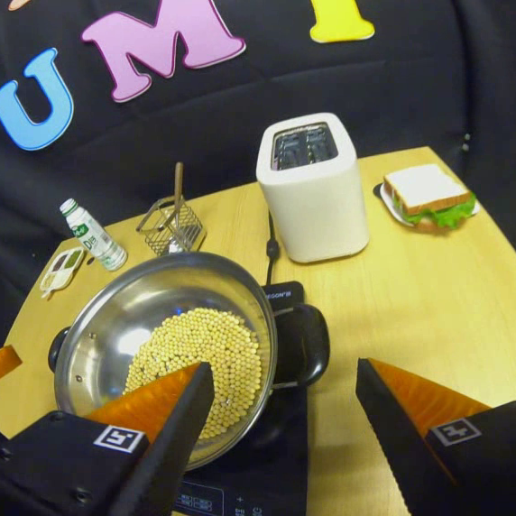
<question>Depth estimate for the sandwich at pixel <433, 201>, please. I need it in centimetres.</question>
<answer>35.7 cm.</answer>
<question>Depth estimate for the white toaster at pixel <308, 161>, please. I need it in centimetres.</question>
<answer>34.0 cm.</answer>
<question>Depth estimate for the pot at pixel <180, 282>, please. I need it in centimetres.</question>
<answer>29.3 cm.</answer>
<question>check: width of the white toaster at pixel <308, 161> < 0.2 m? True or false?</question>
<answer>True.</answer>
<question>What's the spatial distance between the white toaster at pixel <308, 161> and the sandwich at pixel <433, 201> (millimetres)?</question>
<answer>184 mm.</answer>
